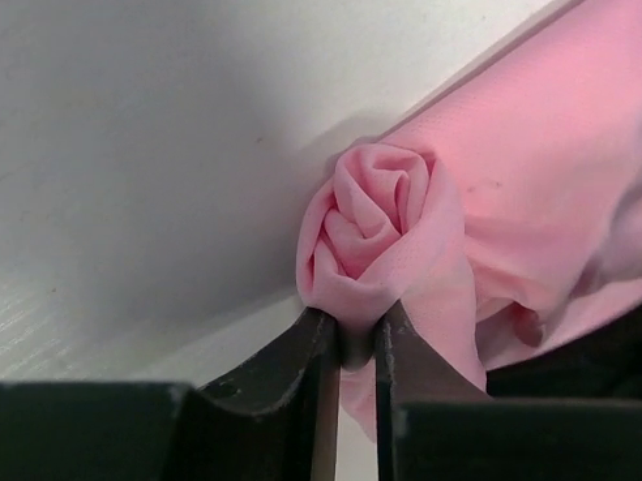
In the pointing direction, the distance still to close between the jaws and the pink cloth @ column 543, row 198 is 5 cm.
Horizontally, the pink cloth @ column 543, row 198 is offset from the gripper to the right.
